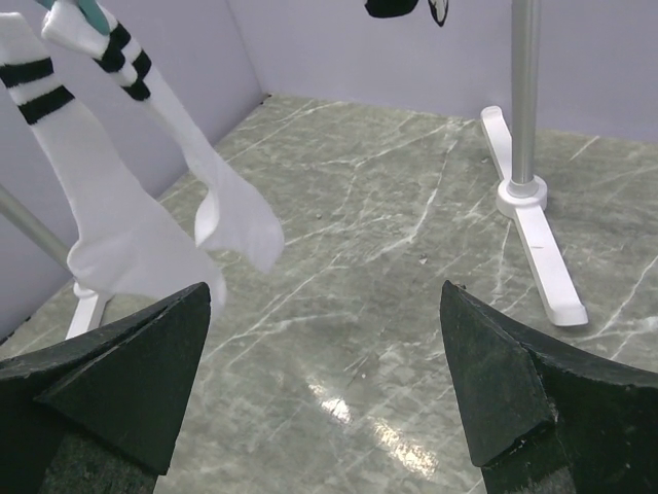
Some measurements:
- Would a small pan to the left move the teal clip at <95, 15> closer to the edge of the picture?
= no
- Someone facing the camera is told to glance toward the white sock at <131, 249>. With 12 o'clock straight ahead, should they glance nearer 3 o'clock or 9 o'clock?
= 3 o'clock
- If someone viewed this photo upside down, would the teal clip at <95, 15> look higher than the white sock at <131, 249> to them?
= no
